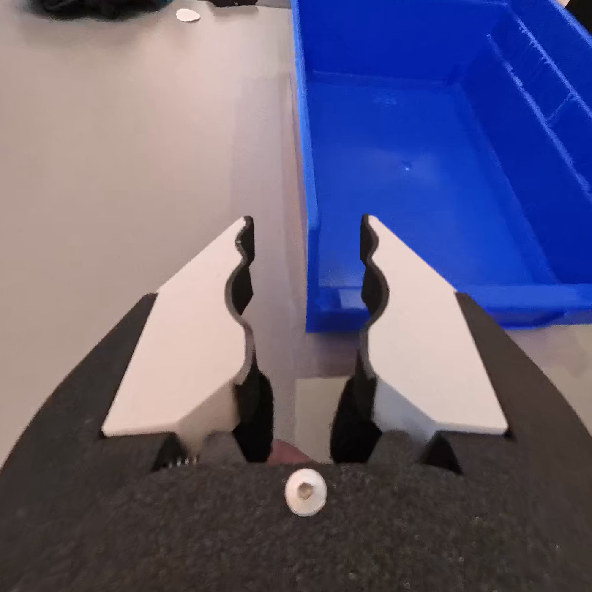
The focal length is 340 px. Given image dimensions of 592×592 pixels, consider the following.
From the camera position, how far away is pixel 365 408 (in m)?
0.081

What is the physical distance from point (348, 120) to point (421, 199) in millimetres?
104

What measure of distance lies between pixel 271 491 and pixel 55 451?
3.9 centimetres

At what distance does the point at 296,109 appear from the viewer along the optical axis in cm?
28.6

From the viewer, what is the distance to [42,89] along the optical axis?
27.8cm

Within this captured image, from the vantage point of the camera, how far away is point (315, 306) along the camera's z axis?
0.160 m

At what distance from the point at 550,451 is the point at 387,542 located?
0.113ft

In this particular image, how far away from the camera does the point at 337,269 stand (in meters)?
0.228

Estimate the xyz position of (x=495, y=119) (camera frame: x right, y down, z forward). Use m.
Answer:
(0.184, -0.163, 0.286)

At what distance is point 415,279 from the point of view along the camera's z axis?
0.320 feet

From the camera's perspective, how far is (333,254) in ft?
0.763

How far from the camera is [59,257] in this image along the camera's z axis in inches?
8.57

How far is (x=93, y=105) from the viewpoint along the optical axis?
27.6 centimetres

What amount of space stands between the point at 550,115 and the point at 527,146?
26 mm

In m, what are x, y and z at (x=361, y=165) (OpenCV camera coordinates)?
(0.055, -0.111, 0.272)

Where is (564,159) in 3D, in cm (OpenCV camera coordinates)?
(19.4, -9.9, 22.6)

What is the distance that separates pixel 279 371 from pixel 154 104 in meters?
0.252

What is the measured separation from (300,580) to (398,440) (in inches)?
1.00
